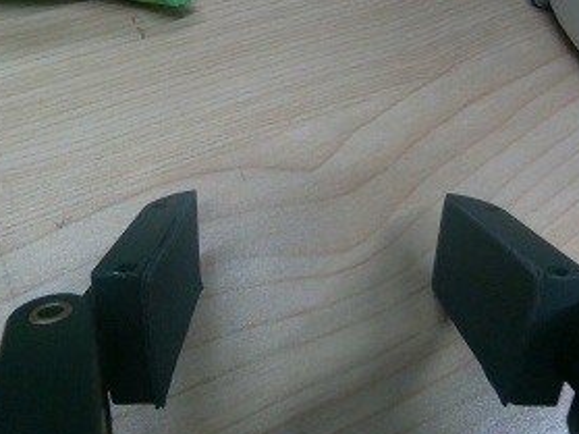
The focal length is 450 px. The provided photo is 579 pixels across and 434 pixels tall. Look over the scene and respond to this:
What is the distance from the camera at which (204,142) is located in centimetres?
12.6

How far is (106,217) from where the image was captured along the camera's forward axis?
0.114 metres

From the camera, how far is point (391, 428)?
9.4 centimetres

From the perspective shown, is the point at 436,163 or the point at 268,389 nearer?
the point at 268,389

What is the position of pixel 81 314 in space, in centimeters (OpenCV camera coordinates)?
(-2.9, 1.4, 6.2)

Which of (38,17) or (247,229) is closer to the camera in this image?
(247,229)

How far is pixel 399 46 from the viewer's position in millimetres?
145

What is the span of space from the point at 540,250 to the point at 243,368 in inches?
2.47

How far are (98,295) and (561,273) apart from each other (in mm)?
68

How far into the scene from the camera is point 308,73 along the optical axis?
0.456 feet

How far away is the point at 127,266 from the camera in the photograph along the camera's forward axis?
0.221ft

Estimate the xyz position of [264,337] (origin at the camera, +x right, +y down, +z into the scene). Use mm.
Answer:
(-6, 27, 102)

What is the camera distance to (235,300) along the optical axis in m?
0.105

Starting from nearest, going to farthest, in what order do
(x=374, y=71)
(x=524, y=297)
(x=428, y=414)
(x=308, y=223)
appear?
(x=524, y=297) < (x=428, y=414) < (x=308, y=223) < (x=374, y=71)

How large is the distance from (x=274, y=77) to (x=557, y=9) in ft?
0.307

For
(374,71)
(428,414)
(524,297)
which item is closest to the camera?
(524,297)

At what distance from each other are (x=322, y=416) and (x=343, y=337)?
0.057 ft

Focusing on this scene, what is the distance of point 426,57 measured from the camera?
0.470 feet

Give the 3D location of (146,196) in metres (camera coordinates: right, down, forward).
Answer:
(-0.038, -0.005, 0.117)

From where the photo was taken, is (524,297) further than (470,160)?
No

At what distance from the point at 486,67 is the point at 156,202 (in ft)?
0.366

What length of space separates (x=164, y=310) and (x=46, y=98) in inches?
3.67

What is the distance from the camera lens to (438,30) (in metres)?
0.149
